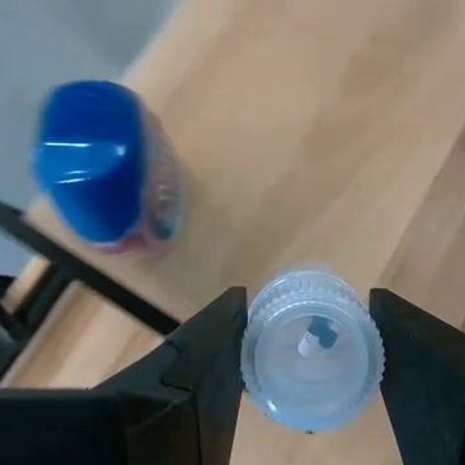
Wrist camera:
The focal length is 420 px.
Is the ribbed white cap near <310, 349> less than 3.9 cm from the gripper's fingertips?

Yes

